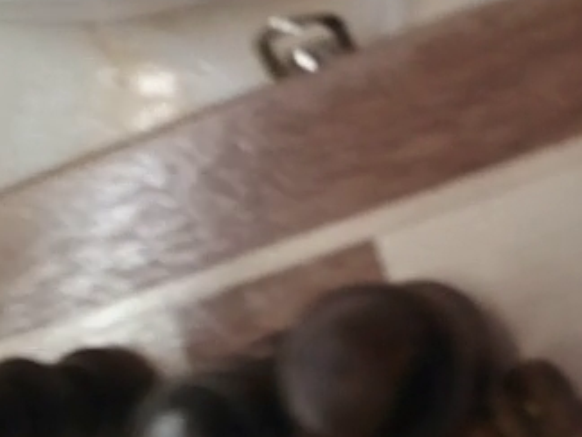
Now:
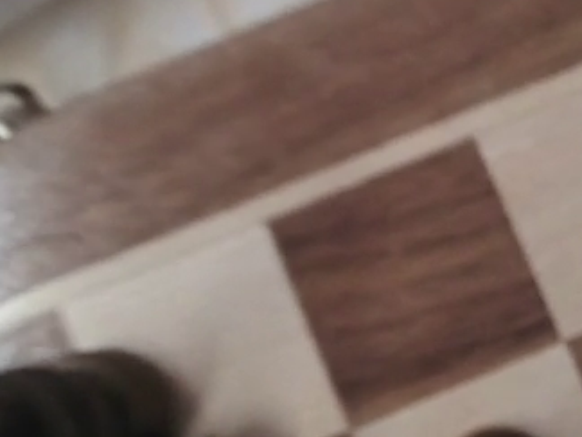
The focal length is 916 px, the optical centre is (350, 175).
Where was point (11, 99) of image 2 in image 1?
[321, 31]
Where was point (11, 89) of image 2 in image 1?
[321, 20]
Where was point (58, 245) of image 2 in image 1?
[375, 175]
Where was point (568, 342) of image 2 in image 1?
out of view
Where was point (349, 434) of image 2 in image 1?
out of view
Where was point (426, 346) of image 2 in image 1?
out of view
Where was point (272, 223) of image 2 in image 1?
out of view
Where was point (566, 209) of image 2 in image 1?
out of view
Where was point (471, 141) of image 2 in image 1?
out of view
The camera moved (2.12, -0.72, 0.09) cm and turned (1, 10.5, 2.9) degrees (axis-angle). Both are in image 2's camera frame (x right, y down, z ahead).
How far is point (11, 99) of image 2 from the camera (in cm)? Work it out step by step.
Same point in image 1: (321, 31)
Lens distortion: too large to triangulate
Depth ≈ 13.5 cm
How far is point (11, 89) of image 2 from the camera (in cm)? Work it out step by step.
Same point in image 1: (321, 20)
Lens distortion: too large to triangulate
Depth ≈ 13.3 cm
